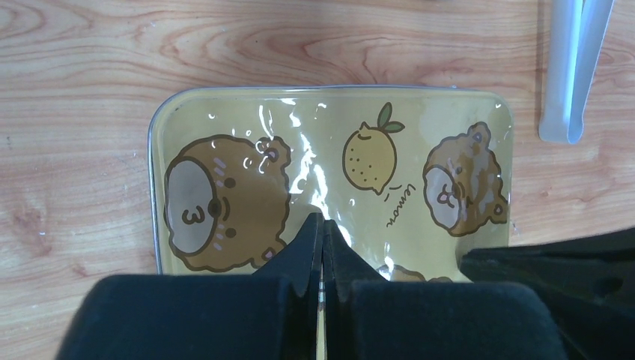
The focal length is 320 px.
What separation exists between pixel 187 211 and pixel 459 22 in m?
0.216

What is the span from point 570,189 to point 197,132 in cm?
33.0

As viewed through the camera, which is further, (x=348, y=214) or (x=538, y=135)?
(x=538, y=135)

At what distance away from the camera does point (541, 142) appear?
0.900 feet

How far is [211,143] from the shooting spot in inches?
5.07

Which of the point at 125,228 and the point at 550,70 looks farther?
the point at 550,70

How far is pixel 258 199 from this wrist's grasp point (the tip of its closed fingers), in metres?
0.031

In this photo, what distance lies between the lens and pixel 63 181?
162 mm

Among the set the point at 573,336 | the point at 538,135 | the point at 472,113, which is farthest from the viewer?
the point at 538,135

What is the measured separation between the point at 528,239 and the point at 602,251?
0.646 ft

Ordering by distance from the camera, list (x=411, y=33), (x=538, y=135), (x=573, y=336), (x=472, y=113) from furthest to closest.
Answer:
(x=538, y=135) > (x=411, y=33) > (x=472, y=113) > (x=573, y=336)

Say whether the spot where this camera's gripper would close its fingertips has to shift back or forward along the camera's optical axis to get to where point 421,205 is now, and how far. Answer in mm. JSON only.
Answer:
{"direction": "forward", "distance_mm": 19}

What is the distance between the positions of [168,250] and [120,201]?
6.5 centimetres

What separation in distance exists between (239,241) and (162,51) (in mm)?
108

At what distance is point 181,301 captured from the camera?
1.26 inches

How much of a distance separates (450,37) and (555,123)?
0.115 metres

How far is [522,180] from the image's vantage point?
0.274m

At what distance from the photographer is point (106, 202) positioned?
17.0 centimetres

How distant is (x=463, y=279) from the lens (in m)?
0.183

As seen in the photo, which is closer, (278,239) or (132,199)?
(278,239)

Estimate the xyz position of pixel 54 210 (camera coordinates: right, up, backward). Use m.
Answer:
(-0.137, -0.014, -0.163)

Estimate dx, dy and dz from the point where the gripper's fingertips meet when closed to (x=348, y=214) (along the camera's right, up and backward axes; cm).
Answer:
(1.3, 0.4, -0.7)

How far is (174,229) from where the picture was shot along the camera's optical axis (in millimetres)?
130

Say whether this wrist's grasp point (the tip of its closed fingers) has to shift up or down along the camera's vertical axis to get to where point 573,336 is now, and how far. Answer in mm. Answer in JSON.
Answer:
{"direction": "down", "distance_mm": 41}

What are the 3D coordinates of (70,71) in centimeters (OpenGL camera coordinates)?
(-12.3, 5.4, -15.5)

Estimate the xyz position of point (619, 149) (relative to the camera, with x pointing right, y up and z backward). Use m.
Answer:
(0.290, 0.033, -0.313)

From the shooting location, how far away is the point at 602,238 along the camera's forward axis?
12.1cm
